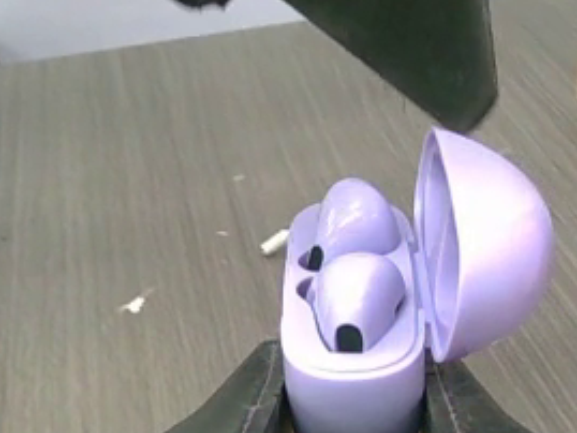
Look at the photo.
[request] Do you know how wide the seated earbud at <359, 288> is?
[reply] 1.3cm.
[request] In this picture, how far from the camera is the lavender charging case at <472, 256>?
[reply] 11.1cm.
